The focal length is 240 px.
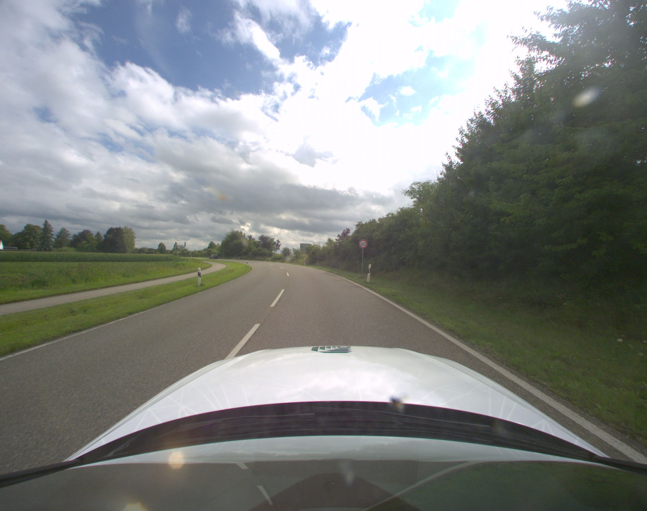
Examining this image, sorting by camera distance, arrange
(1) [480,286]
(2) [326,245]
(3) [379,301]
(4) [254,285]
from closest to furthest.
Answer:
(3) [379,301] < (1) [480,286] < (4) [254,285] < (2) [326,245]

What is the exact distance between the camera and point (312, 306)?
7.21m

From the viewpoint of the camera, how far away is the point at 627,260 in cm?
629

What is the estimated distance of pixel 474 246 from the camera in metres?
10.3

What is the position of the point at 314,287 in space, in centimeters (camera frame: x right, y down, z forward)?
(-67, 160, 1174)

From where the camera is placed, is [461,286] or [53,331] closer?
[53,331]

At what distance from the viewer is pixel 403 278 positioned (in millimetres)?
14415

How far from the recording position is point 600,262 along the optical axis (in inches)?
251

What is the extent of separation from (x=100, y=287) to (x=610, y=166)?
71.5 feet

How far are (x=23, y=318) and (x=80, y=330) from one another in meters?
3.08

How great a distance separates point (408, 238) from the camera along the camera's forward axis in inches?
641

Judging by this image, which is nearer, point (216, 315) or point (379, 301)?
point (216, 315)

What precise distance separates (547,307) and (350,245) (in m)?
22.1

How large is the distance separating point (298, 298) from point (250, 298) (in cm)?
183

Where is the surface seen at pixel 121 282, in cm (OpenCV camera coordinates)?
(-1332, 181, 1559)

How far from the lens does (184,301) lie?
29.3 feet

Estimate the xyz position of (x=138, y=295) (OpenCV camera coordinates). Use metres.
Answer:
(-8.56, 1.84, 10.93)

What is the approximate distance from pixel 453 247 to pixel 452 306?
380cm

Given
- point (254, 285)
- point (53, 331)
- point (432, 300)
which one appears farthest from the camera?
point (254, 285)

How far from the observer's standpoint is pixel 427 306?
267 inches

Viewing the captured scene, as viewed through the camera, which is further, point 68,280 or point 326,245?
point 326,245

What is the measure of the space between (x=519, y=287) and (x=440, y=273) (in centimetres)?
476

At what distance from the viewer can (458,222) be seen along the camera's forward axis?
9.74 meters
